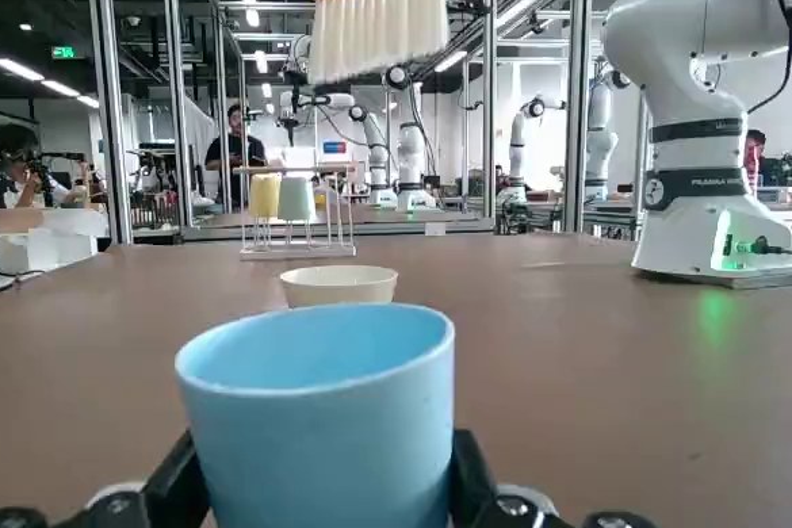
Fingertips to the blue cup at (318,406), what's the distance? About 0.061 m.
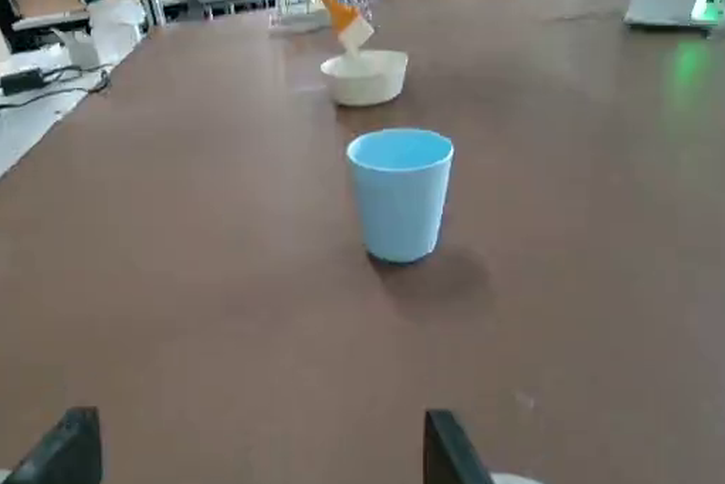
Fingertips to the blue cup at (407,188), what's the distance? About 0.254 m.
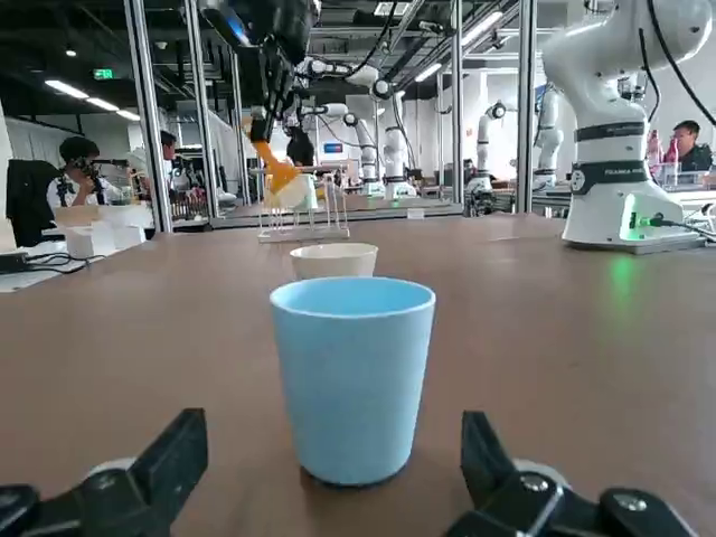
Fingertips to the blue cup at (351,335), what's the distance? About 0.032 m.
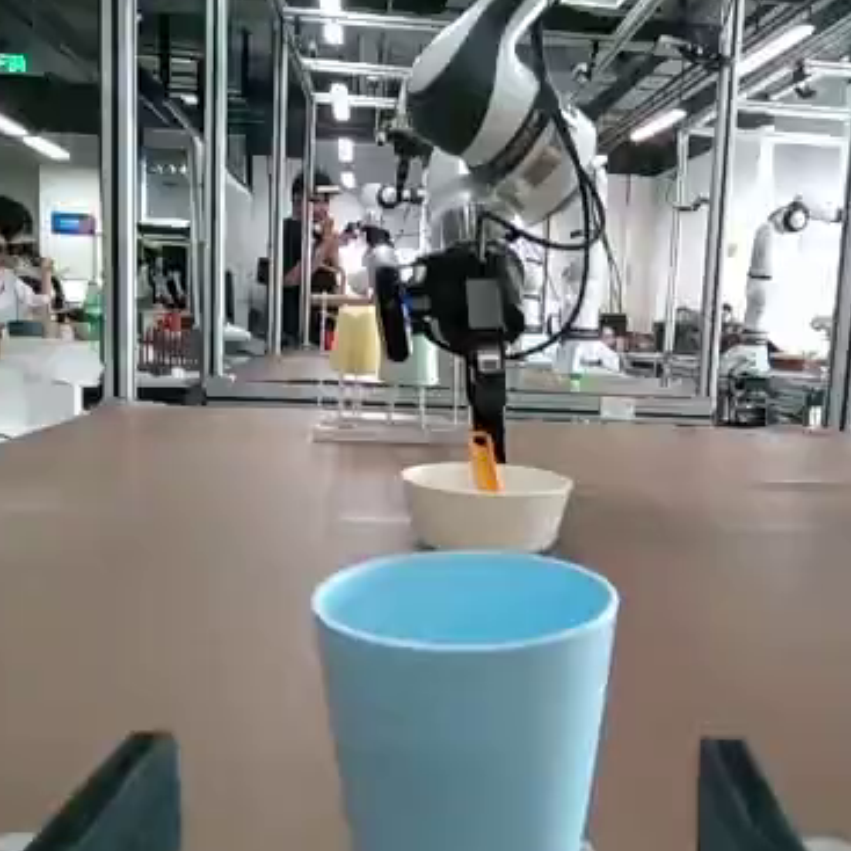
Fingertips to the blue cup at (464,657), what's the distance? About 0.037 m.
